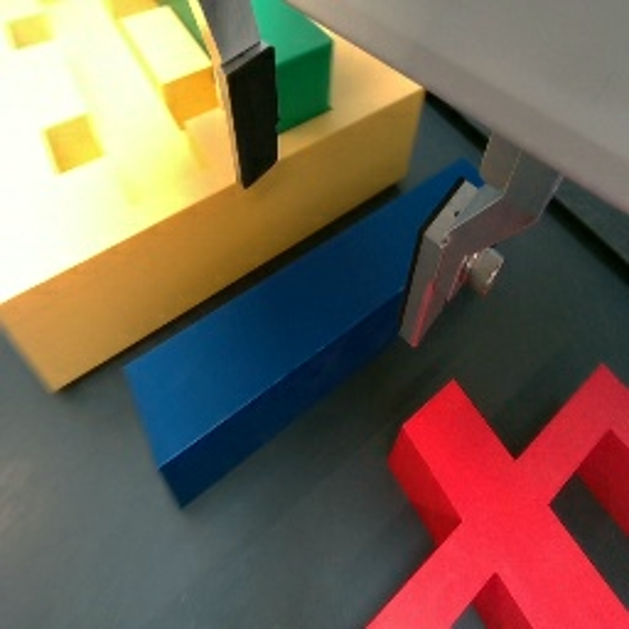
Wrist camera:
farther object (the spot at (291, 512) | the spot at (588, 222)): the spot at (588, 222)
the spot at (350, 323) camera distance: 16.5 cm
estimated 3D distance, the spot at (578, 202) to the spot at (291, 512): 23.0 cm
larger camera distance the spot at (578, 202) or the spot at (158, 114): the spot at (578, 202)
